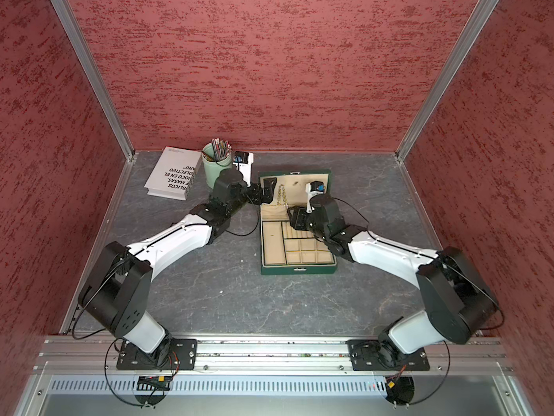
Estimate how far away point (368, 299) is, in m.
0.85
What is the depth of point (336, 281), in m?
0.89
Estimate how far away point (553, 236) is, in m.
0.64
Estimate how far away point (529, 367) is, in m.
0.69
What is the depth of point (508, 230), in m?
0.75
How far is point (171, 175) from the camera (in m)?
1.09
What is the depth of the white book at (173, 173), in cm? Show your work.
Opposite edges: (154, 166), (192, 180)
True span ≈ 16.4 cm
Apparent span = √((192 - 154)² + (180 - 166)²) = 40 px
Focal length ≈ 280 px
Distance from the camera = focal length · true span / apparent span = 280 · 16.4 / 40 = 114.8 cm
